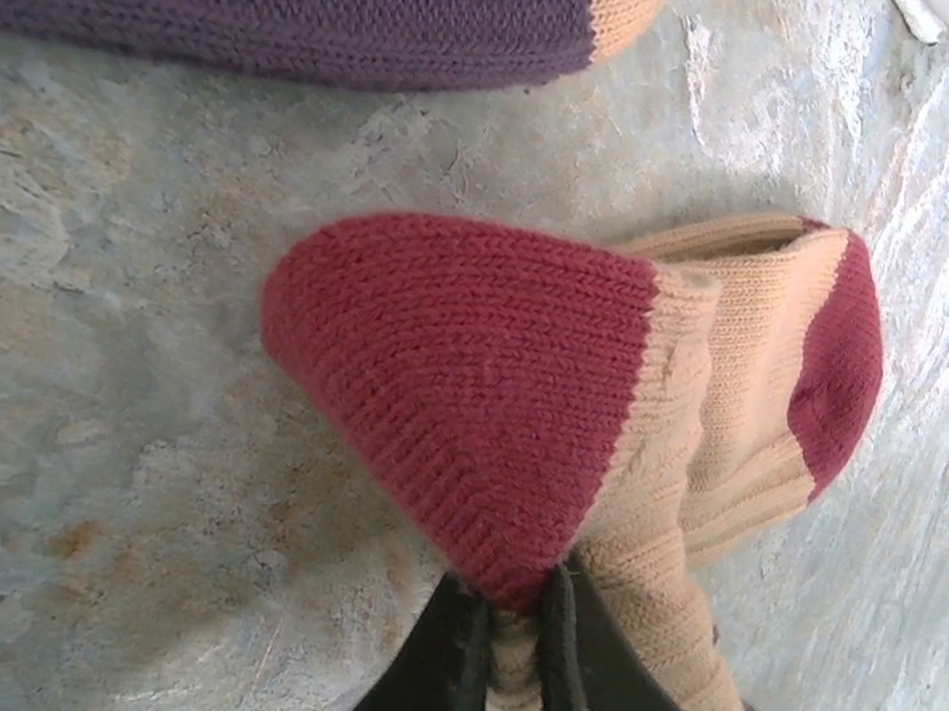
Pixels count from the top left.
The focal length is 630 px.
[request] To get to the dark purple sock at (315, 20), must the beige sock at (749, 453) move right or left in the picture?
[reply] left
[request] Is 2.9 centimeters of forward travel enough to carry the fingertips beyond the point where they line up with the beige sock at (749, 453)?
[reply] No
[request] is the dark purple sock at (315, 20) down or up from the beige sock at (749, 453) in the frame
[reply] up
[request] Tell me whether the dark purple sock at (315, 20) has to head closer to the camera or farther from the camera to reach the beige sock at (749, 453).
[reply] farther
